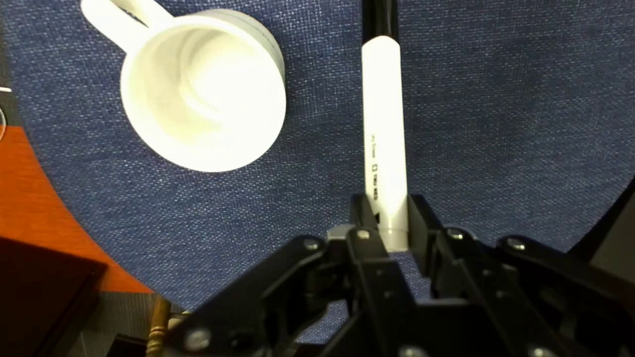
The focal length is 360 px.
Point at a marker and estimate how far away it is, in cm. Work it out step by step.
Location: (383, 113)
Edges: (363, 126), (403, 124)
Size in the image = √((403 − 363)² + (126 − 124)²) = 40 px
Actual size ≈ 1.9 cm
Distance = focal length × actual size ÷ size in the image = 360 × 1.9 ÷ 40 = 17.1 cm
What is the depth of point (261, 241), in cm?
39.4
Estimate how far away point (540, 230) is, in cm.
41.7
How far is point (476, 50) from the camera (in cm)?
31.5
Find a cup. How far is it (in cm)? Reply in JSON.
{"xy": [203, 89], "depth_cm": 29.4}
